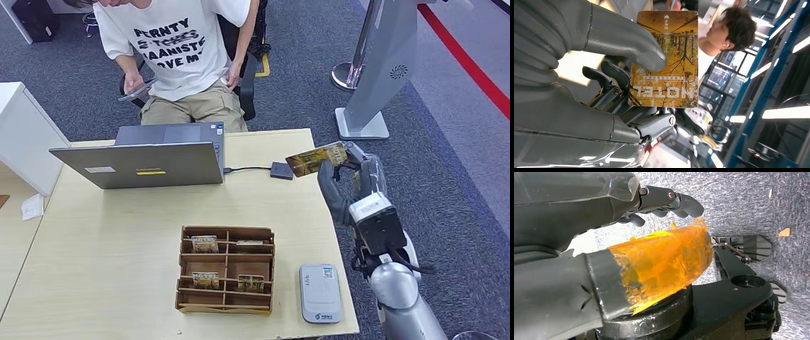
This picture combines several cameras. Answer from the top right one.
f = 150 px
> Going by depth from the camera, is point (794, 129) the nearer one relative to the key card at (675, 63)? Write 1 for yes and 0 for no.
0
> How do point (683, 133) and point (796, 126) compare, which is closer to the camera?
It looks like point (683, 133) is nearer.
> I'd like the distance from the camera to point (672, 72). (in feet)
0.4 ft or so.
